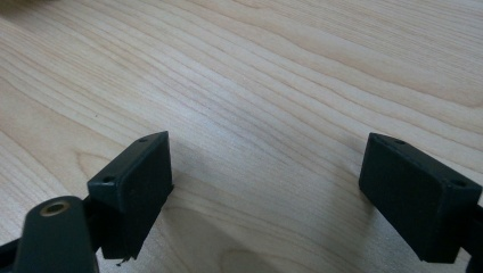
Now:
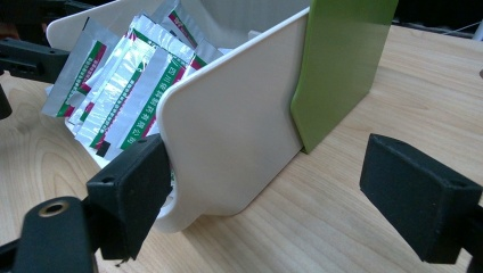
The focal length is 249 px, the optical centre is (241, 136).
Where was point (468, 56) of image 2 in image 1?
out of view
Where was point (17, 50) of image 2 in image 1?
out of view
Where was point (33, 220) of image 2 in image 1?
on the gripper
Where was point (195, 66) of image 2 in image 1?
out of view
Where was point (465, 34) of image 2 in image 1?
out of view
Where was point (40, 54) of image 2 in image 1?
moved
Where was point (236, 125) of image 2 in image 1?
out of view
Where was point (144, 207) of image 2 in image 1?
on the gripper
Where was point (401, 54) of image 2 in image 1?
out of view
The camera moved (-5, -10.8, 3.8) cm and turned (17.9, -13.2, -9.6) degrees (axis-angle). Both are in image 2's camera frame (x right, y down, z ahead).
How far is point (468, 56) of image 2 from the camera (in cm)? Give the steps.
In image 1: out of view, so can't triangulate
Depth ~ 29.3 cm
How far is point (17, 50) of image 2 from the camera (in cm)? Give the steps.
In image 1: out of view, so can't triangulate
Depth ~ 14.9 cm
